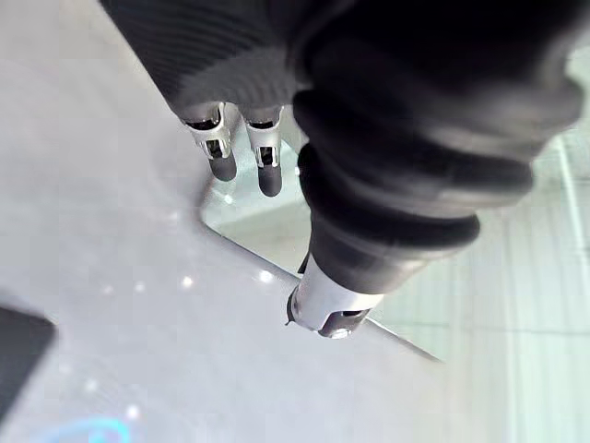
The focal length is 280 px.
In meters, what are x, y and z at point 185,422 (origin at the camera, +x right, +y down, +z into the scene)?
(-0.061, 0.100, 0.147)

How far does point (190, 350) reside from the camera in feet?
0.518

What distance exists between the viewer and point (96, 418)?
0.120 m

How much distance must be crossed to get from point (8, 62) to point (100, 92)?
0.035m

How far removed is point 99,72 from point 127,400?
161 mm

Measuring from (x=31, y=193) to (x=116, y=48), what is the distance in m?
0.089

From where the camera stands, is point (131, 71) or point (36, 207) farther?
point (131, 71)

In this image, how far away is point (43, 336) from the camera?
11.3 cm

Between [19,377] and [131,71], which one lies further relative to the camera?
[131,71]

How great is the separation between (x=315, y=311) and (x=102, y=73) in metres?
0.160

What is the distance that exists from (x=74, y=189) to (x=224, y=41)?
0.353 ft

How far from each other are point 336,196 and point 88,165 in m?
0.135

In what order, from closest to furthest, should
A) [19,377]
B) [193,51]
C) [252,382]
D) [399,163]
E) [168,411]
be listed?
[399,163], [193,51], [19,377], [168,411], [252,382]

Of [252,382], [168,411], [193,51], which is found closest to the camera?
[193,51]

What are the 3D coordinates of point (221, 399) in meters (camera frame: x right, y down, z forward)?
(-0.048, 0.100, 0.167)

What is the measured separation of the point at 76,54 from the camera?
136 mm

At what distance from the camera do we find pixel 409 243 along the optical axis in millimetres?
62

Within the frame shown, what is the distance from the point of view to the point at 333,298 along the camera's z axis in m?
0.088

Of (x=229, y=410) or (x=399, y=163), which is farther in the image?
(x=229, y=410)

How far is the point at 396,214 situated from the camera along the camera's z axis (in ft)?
0.201

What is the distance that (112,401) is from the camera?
0.126 m

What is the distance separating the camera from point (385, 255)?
0.218 feet

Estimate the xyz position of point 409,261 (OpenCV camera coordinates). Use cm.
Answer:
(2.6, 0.7, 6.8)
